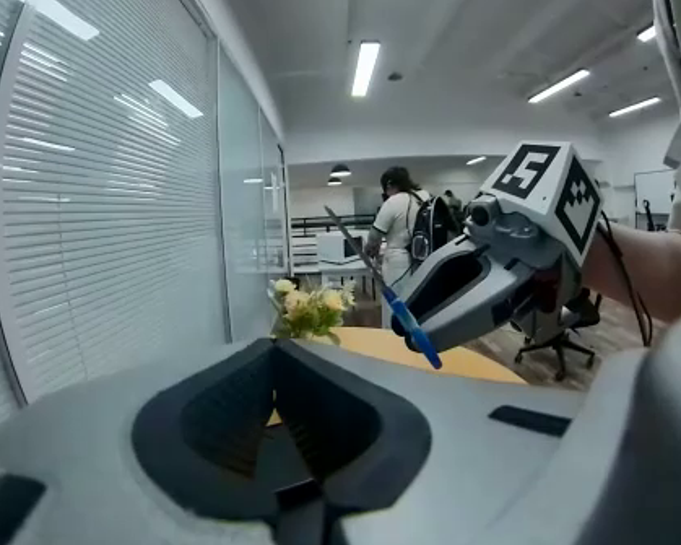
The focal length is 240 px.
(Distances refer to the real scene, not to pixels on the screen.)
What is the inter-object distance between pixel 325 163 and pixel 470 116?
118.51 inches

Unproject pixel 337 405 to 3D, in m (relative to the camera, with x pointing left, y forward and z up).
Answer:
(-0.001, 0.081, -0.044)

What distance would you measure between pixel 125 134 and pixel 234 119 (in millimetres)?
1129

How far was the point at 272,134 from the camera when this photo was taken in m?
2.750

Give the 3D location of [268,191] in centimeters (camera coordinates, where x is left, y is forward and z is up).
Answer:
(77.1, 252.7, 89.5)

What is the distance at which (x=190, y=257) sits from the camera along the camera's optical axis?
3.021 ft

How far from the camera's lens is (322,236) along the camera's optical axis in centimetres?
222.0

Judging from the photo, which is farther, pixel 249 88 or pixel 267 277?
pixel 267 277

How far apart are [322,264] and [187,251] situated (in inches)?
56.12

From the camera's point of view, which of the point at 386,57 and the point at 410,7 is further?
the point at 386,57

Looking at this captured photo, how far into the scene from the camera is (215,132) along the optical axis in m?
1.077

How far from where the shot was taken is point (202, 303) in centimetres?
103.5

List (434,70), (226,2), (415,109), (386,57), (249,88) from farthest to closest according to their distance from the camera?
(415,109)
(434,70)
(386,57)
(249,88)
(226,2)

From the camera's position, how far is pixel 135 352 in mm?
584

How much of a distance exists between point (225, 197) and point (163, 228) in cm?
60.9

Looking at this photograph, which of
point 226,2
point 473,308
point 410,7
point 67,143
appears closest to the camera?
point 473,308

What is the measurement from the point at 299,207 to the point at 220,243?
451.6cm

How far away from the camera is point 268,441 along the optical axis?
409mm

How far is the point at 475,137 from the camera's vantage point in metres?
4.262

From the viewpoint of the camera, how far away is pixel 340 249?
2133 millimetres

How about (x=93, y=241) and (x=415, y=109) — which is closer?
(x=93, y=241)

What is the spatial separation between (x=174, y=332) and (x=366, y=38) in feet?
12.932

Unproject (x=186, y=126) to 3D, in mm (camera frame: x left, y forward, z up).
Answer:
(641, 783, 622)
